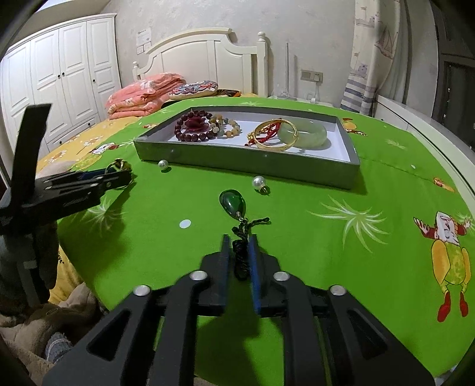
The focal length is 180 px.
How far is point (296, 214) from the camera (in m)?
0.149
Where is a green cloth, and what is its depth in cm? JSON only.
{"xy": [360, 239], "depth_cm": 12.2}
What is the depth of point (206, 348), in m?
0.076
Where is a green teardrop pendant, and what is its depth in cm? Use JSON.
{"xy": [231, 200], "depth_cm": 15.5}
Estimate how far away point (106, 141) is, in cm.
35.6
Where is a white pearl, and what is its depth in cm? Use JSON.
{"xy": [259, 181], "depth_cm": 16.9}
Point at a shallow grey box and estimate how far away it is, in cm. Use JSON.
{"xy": [156, 145], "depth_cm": 21.3}
